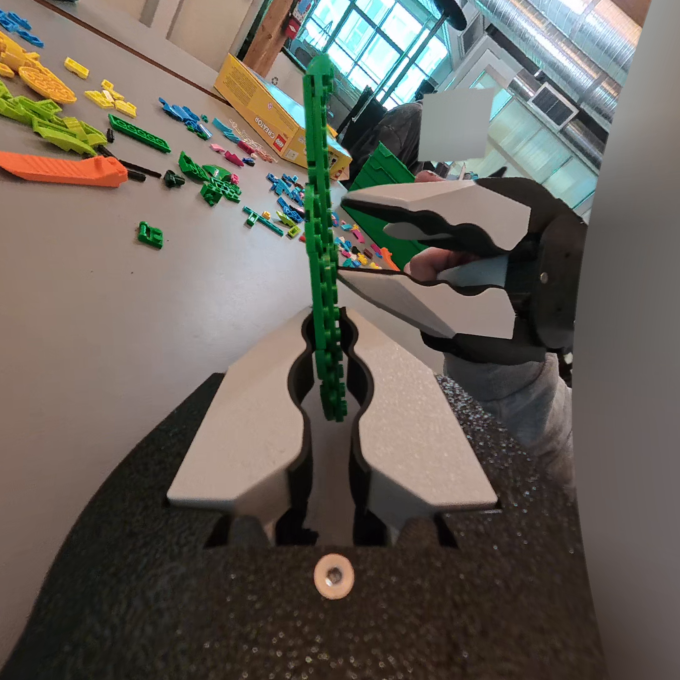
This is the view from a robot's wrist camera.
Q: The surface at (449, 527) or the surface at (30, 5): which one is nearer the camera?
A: surface at (449, 527)
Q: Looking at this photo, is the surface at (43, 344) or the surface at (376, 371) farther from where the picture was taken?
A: surface at (43, 344)
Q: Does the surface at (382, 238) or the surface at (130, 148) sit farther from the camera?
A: surface at (382, 238)
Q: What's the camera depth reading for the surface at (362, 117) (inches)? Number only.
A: 72.7
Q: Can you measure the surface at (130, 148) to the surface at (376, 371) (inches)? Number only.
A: 11.9
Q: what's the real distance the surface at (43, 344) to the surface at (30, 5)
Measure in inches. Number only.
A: 16.5
